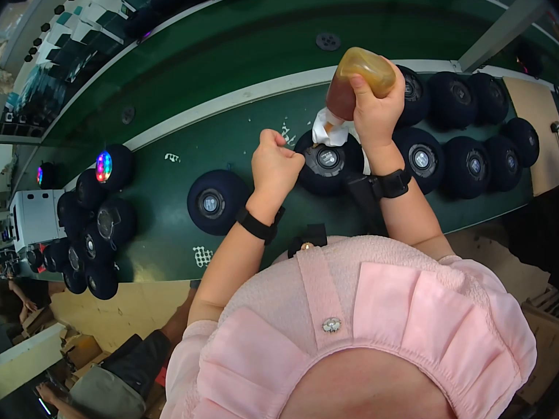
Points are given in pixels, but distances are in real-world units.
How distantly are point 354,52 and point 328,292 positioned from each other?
0.848ft

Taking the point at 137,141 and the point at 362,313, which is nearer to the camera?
the point at 362,313

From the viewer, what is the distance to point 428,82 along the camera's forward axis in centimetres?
36.1

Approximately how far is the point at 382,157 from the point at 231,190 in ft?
0.913

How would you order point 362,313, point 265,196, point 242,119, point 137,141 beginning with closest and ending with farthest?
point 362,313 → point 265,196 → point 242,119 → point 137,141

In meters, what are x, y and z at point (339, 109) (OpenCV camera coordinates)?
(0.078, -0.132, 0.268)

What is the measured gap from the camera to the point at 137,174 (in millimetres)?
551

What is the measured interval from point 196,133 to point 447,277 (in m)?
0.562

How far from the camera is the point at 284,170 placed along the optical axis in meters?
0.316

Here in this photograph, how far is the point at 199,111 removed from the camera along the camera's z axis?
497 millimetres

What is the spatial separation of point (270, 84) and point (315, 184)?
267 millimetres

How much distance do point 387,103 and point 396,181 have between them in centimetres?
10.8

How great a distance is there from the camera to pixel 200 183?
1.391 feet

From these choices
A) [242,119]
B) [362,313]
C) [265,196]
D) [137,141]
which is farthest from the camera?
[137,141]

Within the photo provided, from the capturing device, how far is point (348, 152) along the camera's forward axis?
0.369 m

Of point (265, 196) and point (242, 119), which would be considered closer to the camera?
point (265, 196)

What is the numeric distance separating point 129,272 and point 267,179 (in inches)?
23.95

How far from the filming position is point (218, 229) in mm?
432

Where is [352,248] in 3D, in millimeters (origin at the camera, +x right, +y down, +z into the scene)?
(76, 41, 223)

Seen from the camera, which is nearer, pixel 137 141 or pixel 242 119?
pixel 242 119

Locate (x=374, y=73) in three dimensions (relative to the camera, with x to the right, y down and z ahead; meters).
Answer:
(0.108, -0.153, 0.203)

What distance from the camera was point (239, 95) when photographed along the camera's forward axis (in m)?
0.478

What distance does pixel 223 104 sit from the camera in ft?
1.596
